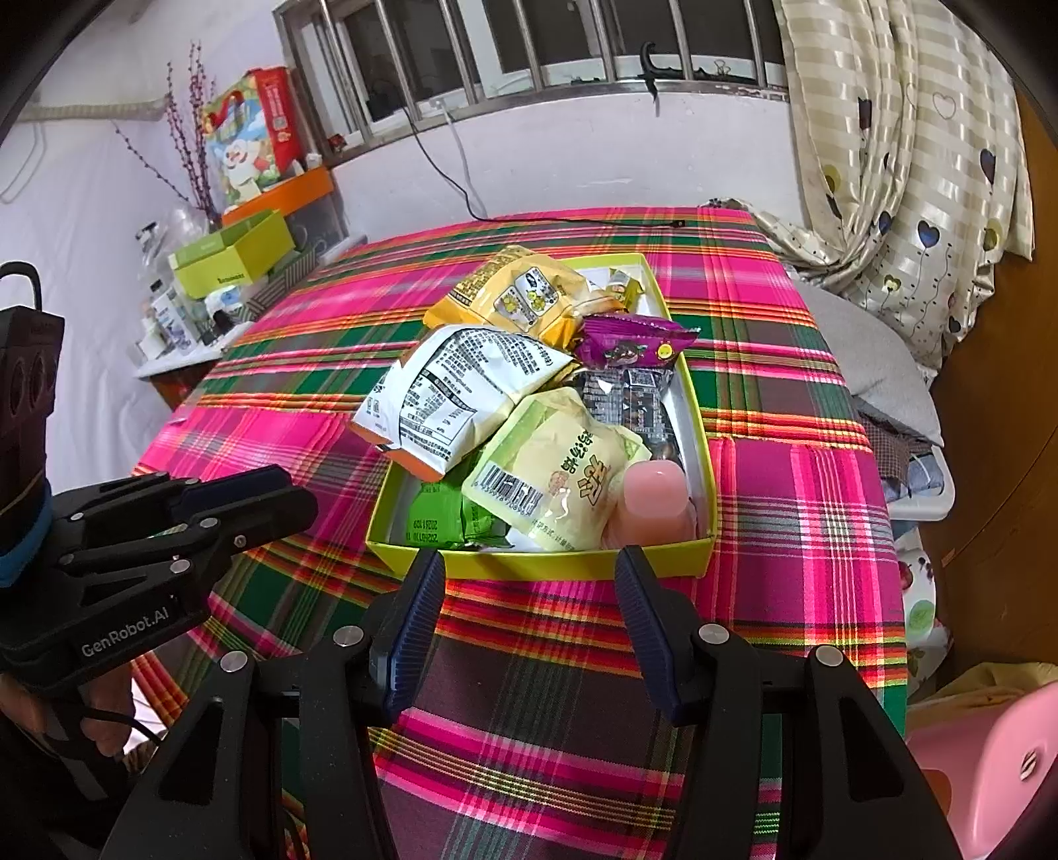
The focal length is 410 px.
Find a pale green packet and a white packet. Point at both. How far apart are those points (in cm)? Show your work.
Pale green packet: pixel (549, 473), depth ≈ 17.1 cm
White packet: pixel (449, 392), depth ≈ 17.6 cm
Difference in the image plane ≈ 5.6 cm
Depth difference = 17.6 − 17.1 = 0.5 cm
Distance = √(difference in the image plane² + depth difference²) = √(5.6² + 0.5²) = 5.6 cm
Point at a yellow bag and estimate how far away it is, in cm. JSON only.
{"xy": [523, 291], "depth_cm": 22.9}
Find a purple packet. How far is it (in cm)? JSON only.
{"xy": [615, 339], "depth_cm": 20.6}
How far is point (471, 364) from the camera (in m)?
0.18
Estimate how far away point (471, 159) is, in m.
0.68
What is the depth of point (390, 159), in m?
0.71
